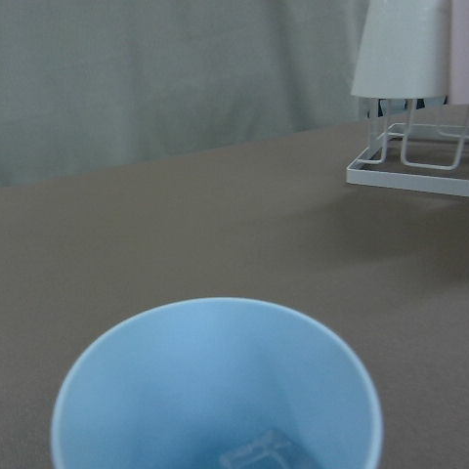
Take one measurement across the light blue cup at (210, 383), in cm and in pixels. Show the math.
True span ≈ 9.5 cm
Opposite edges: (63, 383), (371, 383)
Span in pixels = 371 − 63 = 308 px
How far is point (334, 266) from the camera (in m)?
0.413
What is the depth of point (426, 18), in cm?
38.0
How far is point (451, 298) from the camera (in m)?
0.366
